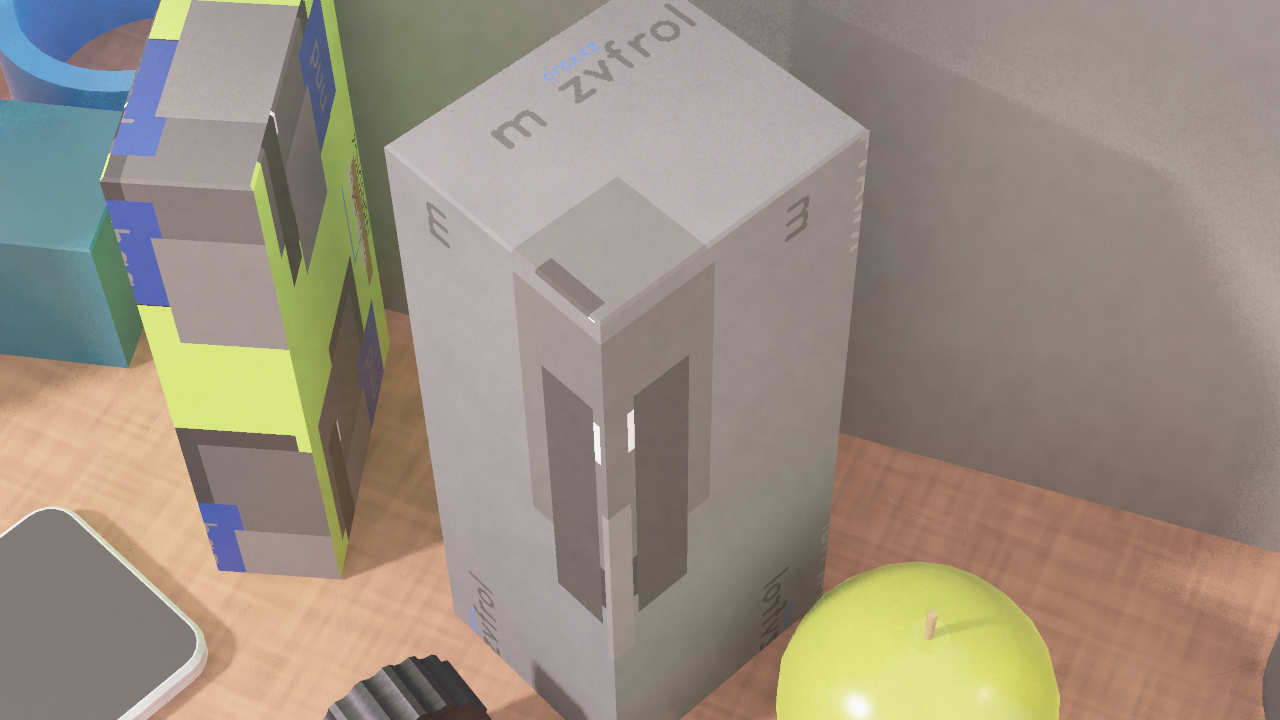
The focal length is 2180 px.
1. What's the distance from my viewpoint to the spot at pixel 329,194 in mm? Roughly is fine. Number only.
571
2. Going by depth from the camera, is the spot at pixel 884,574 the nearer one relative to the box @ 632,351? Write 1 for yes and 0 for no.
0
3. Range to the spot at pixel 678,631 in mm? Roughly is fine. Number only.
553
